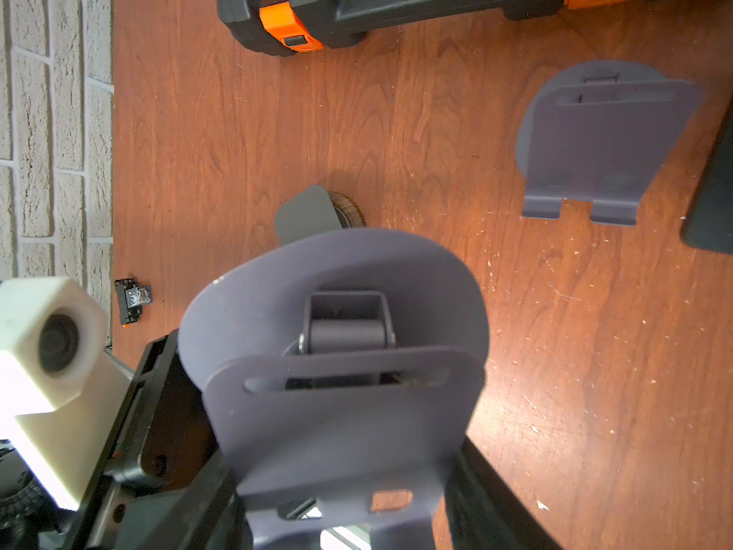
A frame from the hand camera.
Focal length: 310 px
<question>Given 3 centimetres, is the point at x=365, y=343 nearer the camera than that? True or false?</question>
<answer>False</answer>
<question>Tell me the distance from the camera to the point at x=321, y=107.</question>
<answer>30.5 centimetres</answer>
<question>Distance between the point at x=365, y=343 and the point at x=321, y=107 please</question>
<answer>29.5 centimetres</answer>
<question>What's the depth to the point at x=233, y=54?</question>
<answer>35.1 centimetres</answer>
